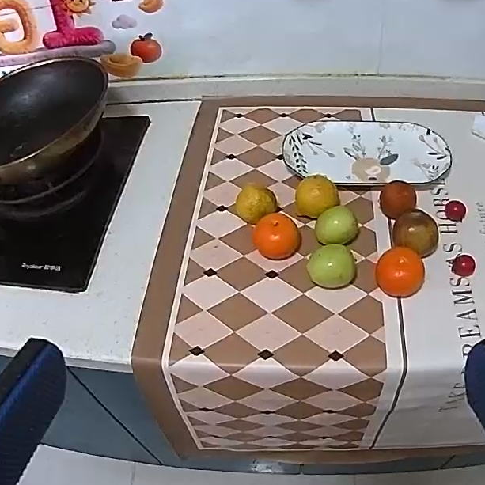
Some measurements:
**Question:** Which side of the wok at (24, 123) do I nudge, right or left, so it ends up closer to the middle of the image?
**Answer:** left

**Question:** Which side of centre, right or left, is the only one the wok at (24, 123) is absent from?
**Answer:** right

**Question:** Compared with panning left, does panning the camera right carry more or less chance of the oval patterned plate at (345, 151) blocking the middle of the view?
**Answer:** more

